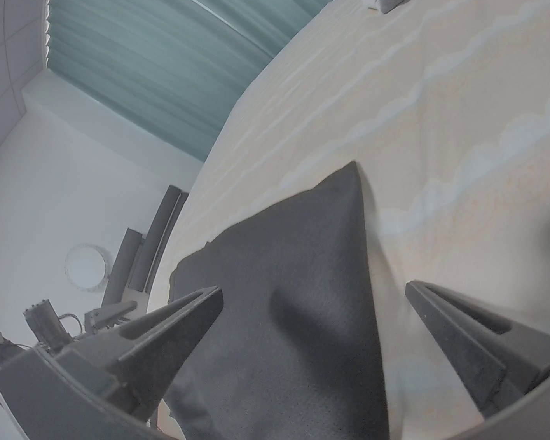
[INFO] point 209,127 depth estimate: 80.2 inches
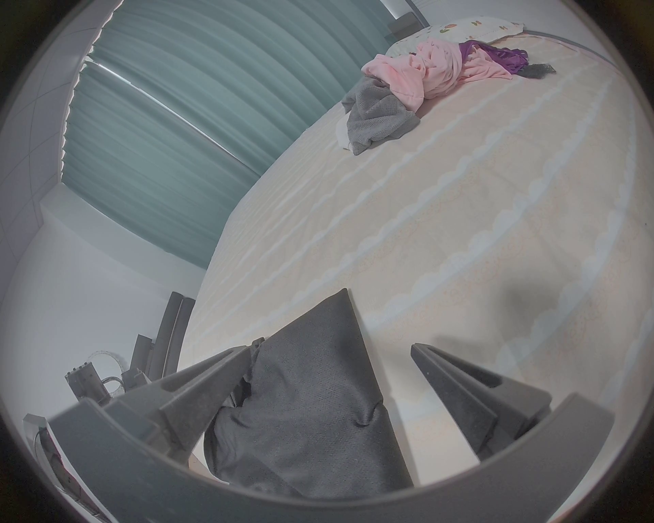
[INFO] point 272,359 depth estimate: 6.6 inches
